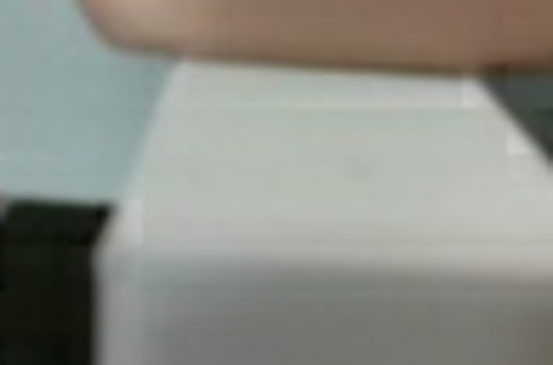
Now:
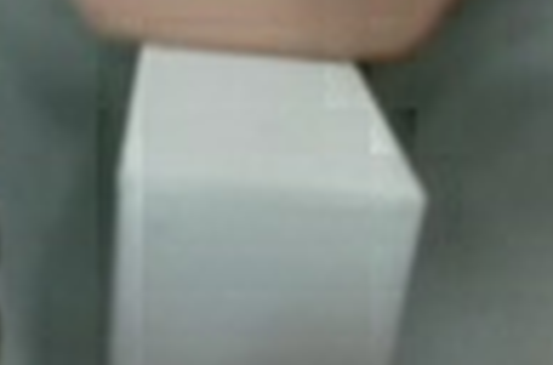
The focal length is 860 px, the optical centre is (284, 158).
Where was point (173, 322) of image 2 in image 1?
out of view
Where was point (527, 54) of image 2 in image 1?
out of view
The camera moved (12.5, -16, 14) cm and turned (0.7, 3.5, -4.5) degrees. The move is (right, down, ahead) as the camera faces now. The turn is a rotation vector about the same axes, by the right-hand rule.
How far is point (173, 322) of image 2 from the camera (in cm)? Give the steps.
Match in image 1: out of view, so can't triangulate
Estimated depth: about 5.9 cm
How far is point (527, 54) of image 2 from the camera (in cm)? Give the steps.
Match in image 1: out of view, so can't triangulate
Estimated depth: about 9.9 cm
